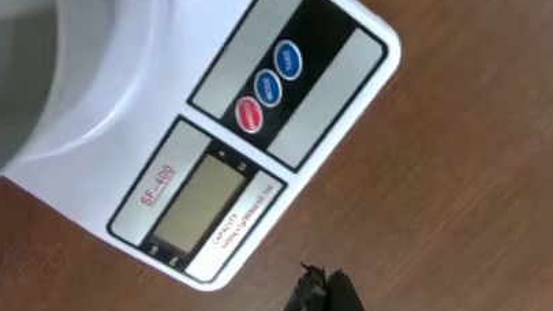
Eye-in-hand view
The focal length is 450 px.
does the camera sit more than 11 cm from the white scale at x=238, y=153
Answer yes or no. Yes.
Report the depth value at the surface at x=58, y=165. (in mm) Approx. 208 mm.
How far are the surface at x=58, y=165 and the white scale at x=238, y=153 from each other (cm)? Approx. 8.0 cm.
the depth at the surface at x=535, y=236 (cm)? Approx. 20.5 cm.
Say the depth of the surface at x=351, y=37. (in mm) Approx. 175 mm.
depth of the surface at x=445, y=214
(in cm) Approx. 20.9 cm.
